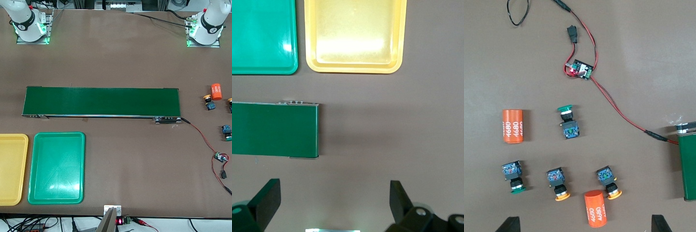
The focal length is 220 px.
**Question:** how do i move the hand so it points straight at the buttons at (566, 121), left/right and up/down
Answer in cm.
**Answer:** Shift 7.5 centimeters left and 6.5 centimeters up.

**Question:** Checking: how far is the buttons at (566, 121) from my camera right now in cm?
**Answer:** It's about 54.3 centimeters away.

